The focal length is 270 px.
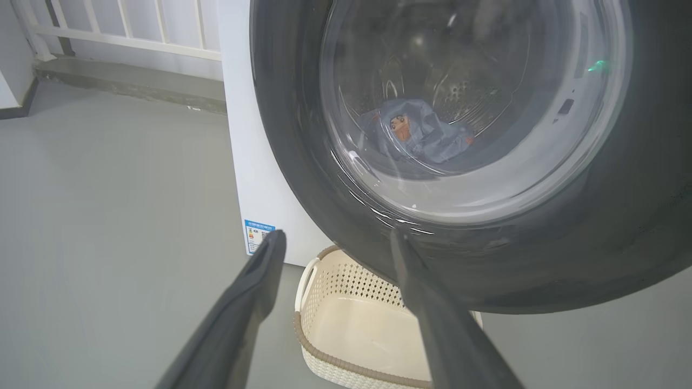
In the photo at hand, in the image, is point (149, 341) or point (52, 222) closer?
point (149, 341)

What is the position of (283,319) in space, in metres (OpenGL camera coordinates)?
(-0.118, -0.248, -0.492)

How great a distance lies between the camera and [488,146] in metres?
0.392

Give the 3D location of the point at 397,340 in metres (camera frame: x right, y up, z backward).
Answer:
(0.097, -0.290, -0.496)

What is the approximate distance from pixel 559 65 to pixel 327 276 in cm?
47.8

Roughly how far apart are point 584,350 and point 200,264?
808 mm

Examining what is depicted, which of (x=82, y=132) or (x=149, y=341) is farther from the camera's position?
(x=82, y=132)

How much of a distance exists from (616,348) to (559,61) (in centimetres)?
61.1

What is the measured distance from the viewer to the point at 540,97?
1.122ft

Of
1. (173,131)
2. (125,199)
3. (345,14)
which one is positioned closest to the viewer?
(345,14)

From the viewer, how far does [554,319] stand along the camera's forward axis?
0.554 metres

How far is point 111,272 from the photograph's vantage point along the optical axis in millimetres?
504

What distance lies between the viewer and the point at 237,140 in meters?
0.407

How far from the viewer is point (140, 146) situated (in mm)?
819

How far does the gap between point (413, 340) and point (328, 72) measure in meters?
0.494

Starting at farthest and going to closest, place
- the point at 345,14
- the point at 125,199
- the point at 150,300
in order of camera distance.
the point at 125,199
the point at 150,300
the point at 345,14

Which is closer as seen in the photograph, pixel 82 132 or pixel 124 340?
pixel 124 340

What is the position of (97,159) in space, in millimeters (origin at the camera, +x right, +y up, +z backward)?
(-735, 81, -748)

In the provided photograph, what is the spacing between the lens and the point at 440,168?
41.8cm

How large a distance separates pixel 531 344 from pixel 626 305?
34.2cm

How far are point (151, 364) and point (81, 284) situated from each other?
232 millimetres

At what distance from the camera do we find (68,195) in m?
0.636

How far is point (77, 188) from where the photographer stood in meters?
0.658
